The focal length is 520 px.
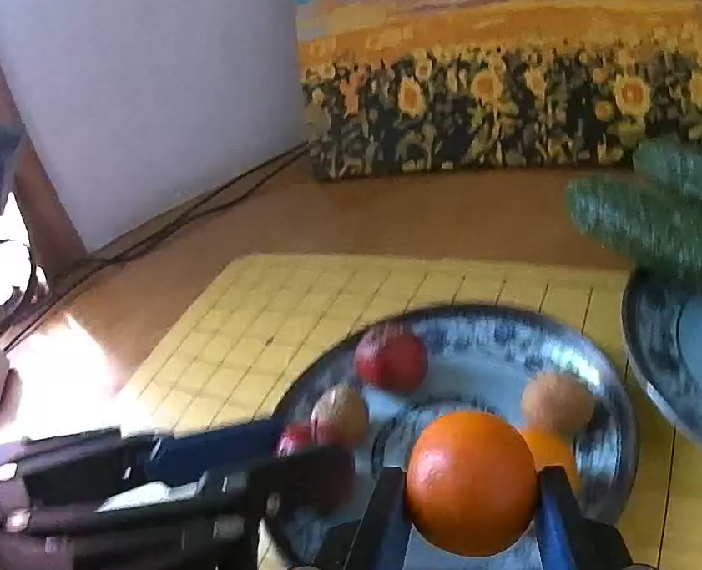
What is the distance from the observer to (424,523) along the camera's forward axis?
0.102m

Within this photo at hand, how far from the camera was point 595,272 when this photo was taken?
249 millimetres

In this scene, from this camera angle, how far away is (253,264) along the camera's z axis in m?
0.370

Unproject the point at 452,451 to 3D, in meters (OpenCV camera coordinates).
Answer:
(0.021, 0.035, 0.102)

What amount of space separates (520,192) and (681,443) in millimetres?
231

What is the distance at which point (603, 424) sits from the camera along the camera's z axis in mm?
166

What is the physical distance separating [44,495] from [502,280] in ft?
0.775

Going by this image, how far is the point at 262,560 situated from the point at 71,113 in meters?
0.498

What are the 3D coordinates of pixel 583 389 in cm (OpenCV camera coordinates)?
(8.2, 3.7, 16.7)

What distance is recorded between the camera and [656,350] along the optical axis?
0.598 ft

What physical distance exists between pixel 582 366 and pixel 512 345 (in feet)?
0.115

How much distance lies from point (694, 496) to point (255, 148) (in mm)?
509

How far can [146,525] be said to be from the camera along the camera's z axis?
105 mm

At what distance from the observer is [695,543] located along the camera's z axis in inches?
4.90

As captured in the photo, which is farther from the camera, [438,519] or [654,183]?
[654,183]

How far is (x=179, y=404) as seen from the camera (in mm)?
273

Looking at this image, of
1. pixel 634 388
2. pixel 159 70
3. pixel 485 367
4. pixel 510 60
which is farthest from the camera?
pixel 159 70

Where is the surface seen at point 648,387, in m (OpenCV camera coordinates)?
(0.106, 0.036, 0.160)

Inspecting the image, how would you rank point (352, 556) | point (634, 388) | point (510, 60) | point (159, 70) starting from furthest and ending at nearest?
point (159, 70), point (510, 60), point (634, 388), point (352, 556)

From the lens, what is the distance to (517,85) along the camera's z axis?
0.356 metres

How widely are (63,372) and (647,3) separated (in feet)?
1.684

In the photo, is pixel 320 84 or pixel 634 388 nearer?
pixel 634 388

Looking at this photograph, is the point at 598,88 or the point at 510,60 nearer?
the point at 598,88
